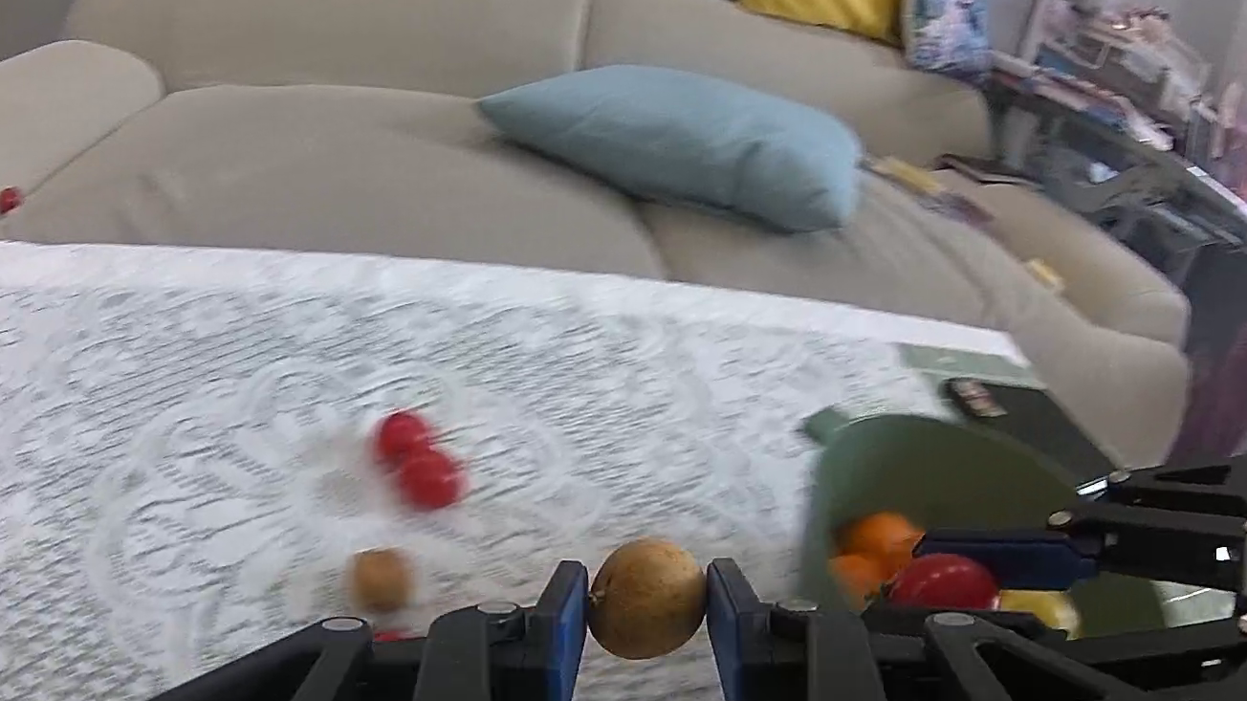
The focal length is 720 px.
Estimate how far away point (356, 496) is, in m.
0.324
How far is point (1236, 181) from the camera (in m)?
1.541
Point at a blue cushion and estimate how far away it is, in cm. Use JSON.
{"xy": [674, 137], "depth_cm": 75.7}
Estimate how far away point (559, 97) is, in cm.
77.0
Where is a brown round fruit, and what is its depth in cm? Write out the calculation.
Pixel: (647, 590)
Edges: (646, 538), (646, 659)
Size in the image = 659 - 538 = 121 px
Physical size: about 2.5 cm
Distance from the camera = focal length * physical size / size in the image = 720 * 2.5 / 121 = 14.9 cm
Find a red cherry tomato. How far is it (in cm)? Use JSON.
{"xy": [950, 581], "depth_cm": 18.1}
